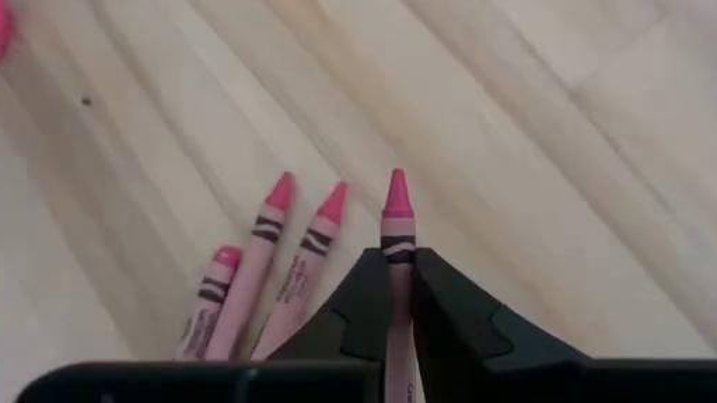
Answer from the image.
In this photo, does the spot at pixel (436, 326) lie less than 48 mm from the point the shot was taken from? Nope.
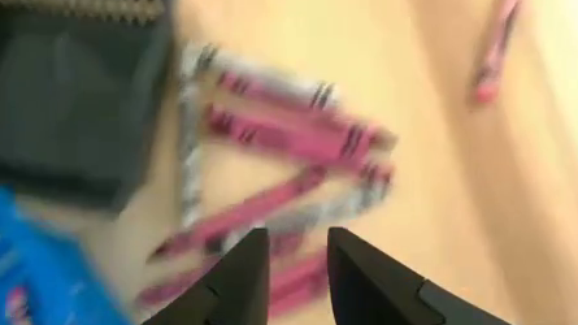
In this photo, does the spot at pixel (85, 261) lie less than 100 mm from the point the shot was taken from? Nope.
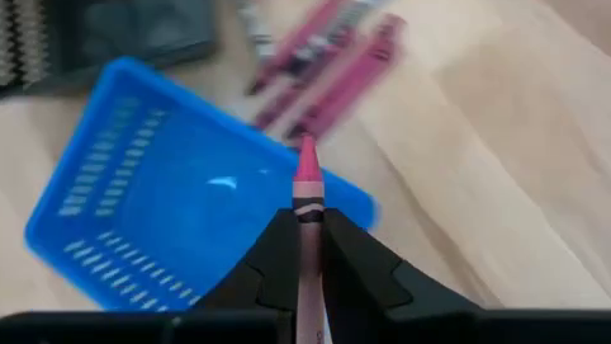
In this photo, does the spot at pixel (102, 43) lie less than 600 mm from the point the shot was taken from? Yep.
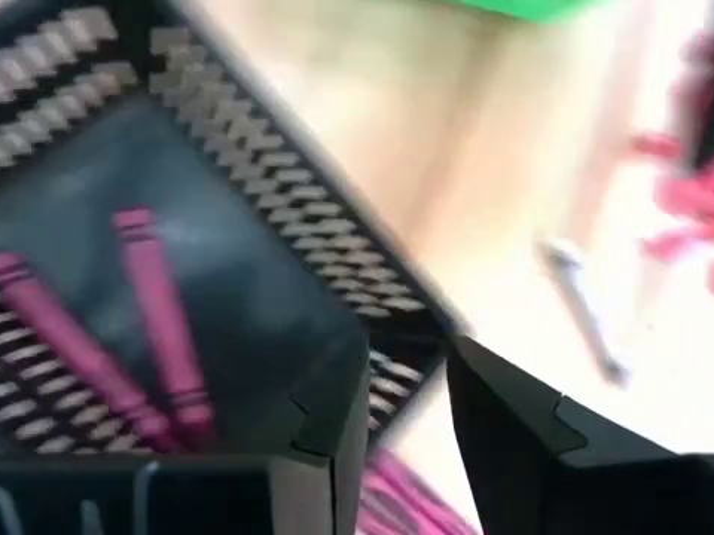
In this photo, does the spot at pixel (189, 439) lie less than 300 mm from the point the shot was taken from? Yep.
